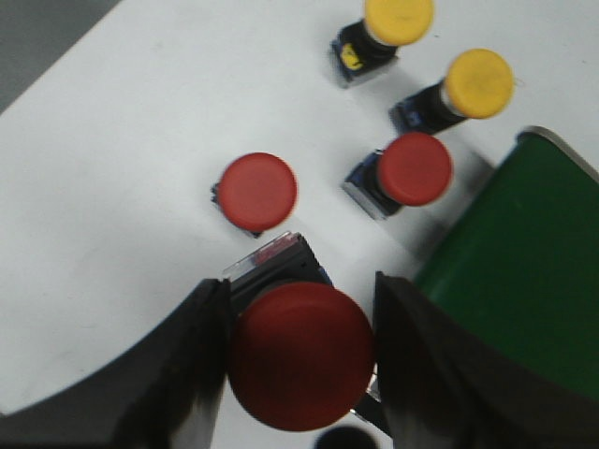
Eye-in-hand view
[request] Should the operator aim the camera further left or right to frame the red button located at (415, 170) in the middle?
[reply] right
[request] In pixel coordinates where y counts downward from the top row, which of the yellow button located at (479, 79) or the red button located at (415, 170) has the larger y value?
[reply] the red button
